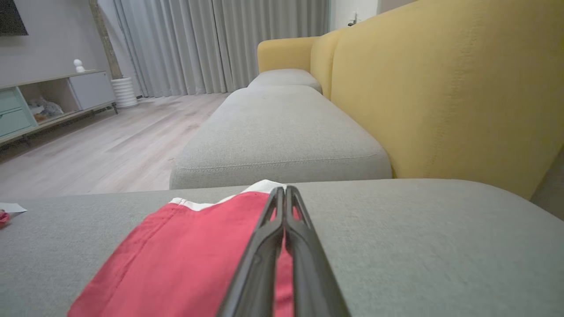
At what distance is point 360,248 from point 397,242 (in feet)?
0.136

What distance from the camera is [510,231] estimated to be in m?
0.238

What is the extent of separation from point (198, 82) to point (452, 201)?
3.716 m

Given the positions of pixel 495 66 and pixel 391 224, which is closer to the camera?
pixel 391 224

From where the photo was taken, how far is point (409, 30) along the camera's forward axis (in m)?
0.496

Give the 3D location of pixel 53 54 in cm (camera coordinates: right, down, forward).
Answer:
(-233.2, -124.3, 206.2)

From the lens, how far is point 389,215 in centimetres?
26.8

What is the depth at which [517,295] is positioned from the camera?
170 millimetres

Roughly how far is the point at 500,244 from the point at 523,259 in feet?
0.072

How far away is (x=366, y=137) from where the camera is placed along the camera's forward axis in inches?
22.86

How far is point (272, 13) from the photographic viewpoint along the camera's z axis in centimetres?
290.1

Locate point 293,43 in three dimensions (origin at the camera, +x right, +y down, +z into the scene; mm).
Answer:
(114, -1451, 2356)

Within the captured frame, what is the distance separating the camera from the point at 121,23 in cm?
289.3

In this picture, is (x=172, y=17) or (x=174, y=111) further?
(x=172, y=17)

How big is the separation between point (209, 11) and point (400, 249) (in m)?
3.696

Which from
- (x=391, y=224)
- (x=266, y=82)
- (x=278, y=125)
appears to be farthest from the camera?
(x=266, y=82)

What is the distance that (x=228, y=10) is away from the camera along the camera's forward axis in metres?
2.881
